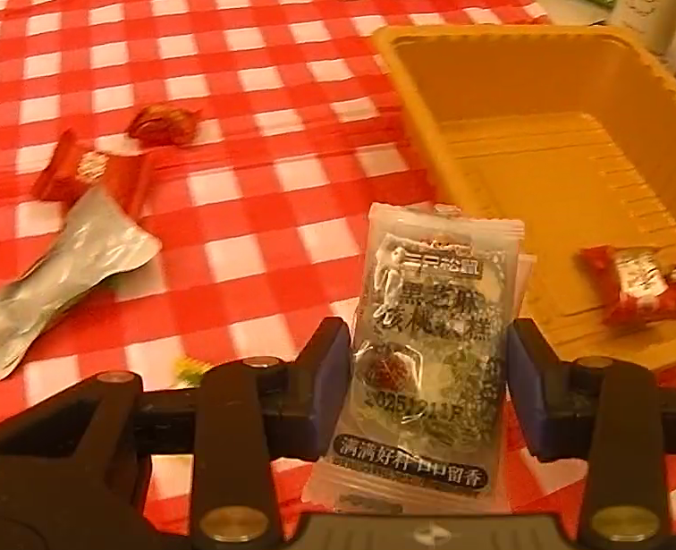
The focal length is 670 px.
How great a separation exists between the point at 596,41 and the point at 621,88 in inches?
1.61

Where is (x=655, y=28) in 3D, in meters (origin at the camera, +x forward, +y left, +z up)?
(0.538, -0.294, 0.225)

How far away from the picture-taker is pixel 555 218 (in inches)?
16.15

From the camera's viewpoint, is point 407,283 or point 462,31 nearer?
point 407,283

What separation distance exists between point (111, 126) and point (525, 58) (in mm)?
294

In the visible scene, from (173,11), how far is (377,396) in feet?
1.52

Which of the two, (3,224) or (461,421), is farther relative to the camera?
(3,224)

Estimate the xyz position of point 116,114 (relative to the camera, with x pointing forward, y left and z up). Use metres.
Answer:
(0.435, 0.155, 0.106)

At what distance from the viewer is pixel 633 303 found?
13.30 inches

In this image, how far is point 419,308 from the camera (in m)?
0.16

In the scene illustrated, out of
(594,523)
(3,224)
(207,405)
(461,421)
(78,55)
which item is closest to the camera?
(594,523)

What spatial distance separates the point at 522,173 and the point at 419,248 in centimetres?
29.4

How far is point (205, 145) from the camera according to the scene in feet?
1.38

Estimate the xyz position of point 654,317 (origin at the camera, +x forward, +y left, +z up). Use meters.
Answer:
(0.343, -0.174, -0.028)

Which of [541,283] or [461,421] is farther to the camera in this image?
[541,283]

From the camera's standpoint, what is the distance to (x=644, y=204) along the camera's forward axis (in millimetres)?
426

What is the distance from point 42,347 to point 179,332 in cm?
7.3

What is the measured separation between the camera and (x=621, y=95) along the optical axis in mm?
455

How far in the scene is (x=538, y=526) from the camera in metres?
0.06

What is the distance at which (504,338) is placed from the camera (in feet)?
0.50

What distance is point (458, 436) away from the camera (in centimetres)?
14.5

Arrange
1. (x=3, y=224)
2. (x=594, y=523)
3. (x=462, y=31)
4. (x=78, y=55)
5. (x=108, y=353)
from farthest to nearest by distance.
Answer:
(x=78, y=55)
(x=462, y=31)
(x=3, y=224)
(x=108, y=353)
(x=594, y=523)

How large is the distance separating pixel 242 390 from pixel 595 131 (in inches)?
17.51
